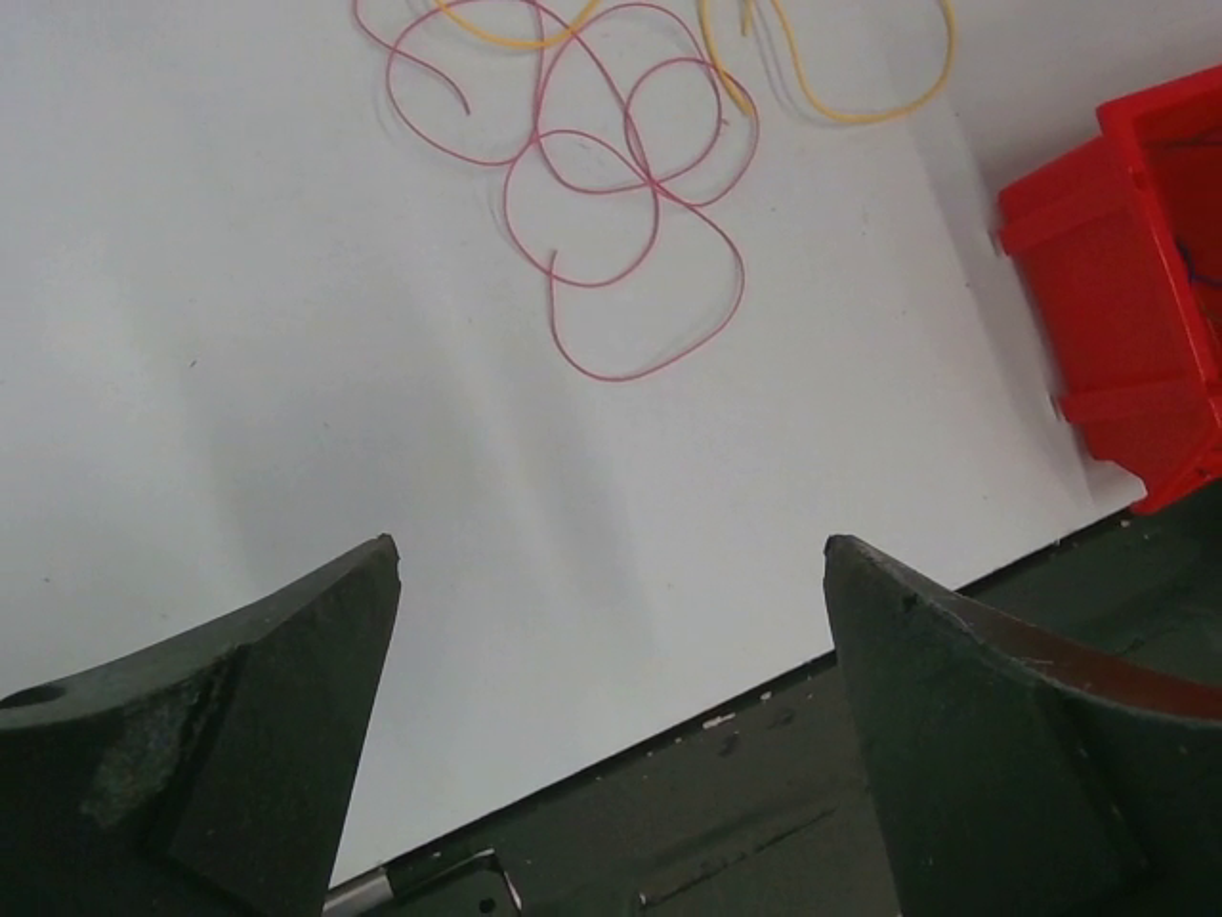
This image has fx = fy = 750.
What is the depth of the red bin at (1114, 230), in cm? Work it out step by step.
True size: about 16.4 cm
Opposite edges: (1111, 102), (1111, 459)
Size in pixels = 459 - 102 = 357 px
Depth = focal length * true size / size in pixels = 750 * 16.4 / 357 = 34.5 cm
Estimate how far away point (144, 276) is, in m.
0.293
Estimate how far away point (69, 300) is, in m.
0.287
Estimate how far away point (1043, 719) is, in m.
0.074
